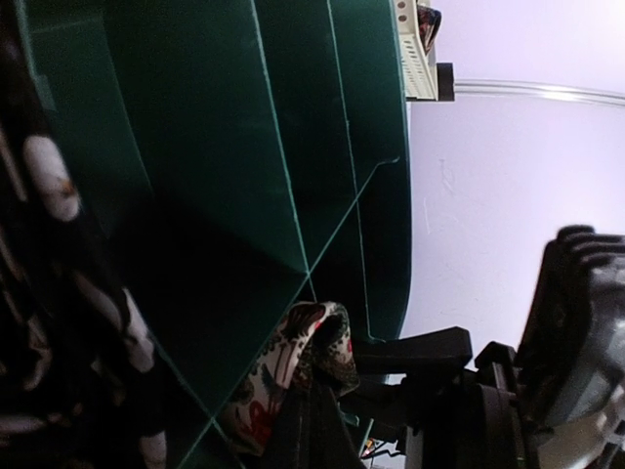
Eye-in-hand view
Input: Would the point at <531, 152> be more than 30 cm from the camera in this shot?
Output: Yes
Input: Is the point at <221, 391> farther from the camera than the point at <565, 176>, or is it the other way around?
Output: The point at <565, 176>
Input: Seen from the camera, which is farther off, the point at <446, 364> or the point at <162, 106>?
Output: The point at <446, 364>
